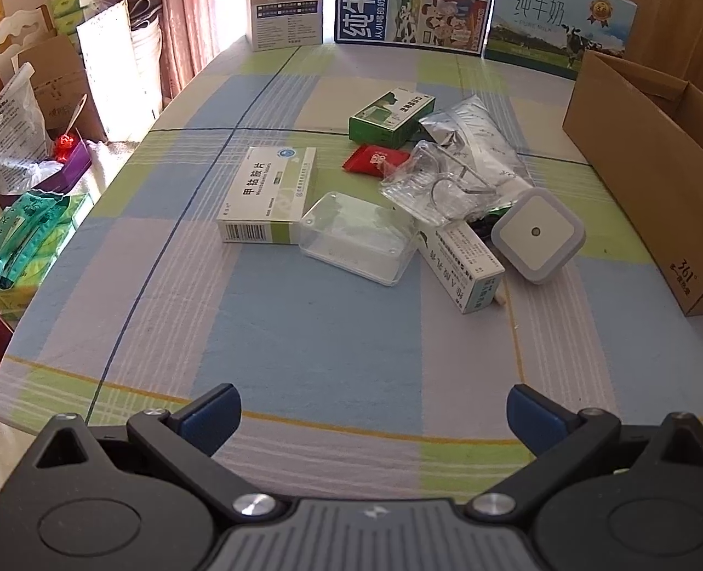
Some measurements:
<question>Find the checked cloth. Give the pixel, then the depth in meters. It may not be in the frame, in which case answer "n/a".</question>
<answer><300, 334>, 0.277 metres</answer>
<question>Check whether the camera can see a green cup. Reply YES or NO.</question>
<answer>NO</answer>
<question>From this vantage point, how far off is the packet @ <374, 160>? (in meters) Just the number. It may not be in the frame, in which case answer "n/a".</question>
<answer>0.389</answer>
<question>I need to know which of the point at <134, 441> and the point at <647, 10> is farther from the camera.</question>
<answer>point at <647, 10></answer>
